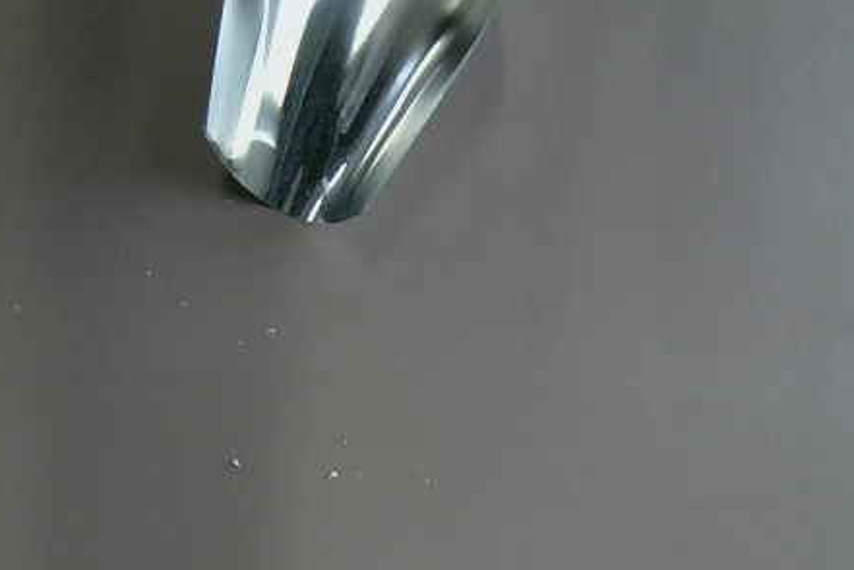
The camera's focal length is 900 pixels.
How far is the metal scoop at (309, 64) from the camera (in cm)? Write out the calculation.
Actual span ≈ 8.6 cm
Endpoints: (217, 50), (448, 85)
Span in pixels = √((448 − 217)² + (85 − 50)²) = 234 px
Distance = focal length × actual span / span in pixels = 900 × 8.6 / 234 = 33.1 cm
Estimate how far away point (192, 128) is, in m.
0.357
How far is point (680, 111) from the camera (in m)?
0.361
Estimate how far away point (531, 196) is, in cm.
36.1
